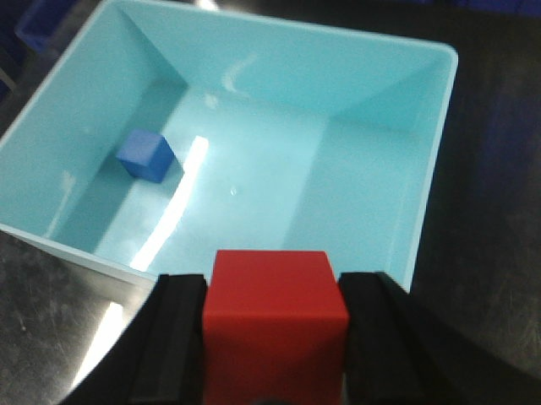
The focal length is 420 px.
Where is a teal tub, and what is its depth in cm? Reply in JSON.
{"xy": [301, 128], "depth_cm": 42.2}
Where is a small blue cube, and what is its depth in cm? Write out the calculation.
Position in the image: (145, 153)
Edge pixels: (123, 142), (168, 167)
Size in the image = sqrt((168 - 123)^2 + (167 - 142)^2) = 51 px
Real size ≈ 4.7 cm
Distance from the camera = focal length * real size / size in the image = 420 * 4.7 / 51 = 38.7 cm
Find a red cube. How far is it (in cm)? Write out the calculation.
Position in the image: (275, 312)
Edge pixels: (203, 327), (347, 327)
Size in the image = 347 - 203 = 144 px
Real size ≈ 3.3 cm
Distance from the camera = focal length * real size / size in the image = 420 * 3.3 / 144 = 9.6 cm
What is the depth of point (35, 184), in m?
0.356
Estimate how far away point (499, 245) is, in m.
0.350
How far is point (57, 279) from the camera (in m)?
0.374
